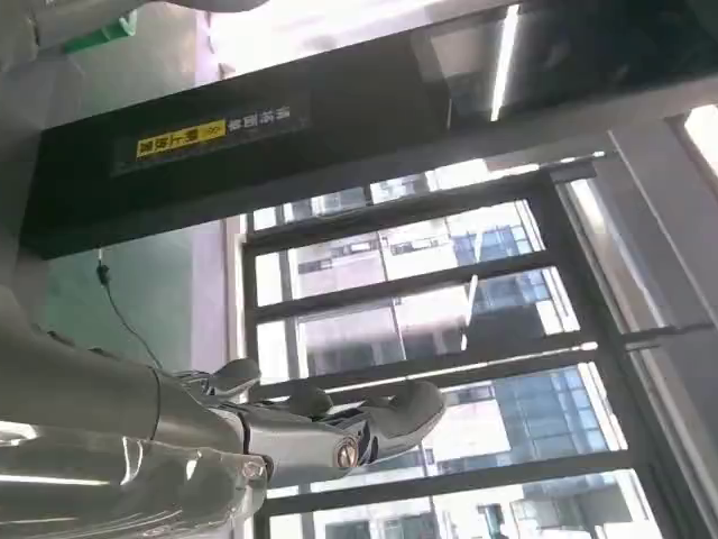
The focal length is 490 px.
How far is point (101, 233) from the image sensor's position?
17.54 inches

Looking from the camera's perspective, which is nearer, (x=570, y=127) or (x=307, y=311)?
(x=570, y=127)

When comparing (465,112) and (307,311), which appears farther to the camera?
(307,311)

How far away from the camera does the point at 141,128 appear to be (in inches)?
18.78

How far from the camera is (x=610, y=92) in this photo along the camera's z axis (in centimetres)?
40.1

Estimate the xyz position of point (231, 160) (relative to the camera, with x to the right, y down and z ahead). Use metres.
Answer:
(-0.117, -0.100, 0.437)

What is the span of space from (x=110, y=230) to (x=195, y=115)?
0.141 meters

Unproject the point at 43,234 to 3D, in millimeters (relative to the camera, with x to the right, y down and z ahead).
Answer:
(-305, -34, 442)

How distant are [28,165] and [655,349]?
2.835m

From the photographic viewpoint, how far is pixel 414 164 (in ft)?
1.407

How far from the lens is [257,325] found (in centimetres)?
319.1

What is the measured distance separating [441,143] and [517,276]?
8.774 ft

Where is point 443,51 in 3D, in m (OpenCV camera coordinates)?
(0.076, -0.200, 0.452)

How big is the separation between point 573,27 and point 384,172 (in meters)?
0.205

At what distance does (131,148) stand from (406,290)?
2658 millimetres

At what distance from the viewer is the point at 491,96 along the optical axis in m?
0.419

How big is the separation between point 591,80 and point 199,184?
13.48 inches

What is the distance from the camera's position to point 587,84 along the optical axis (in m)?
0.407

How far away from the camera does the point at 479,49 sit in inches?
17.47

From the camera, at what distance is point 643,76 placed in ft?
1.317
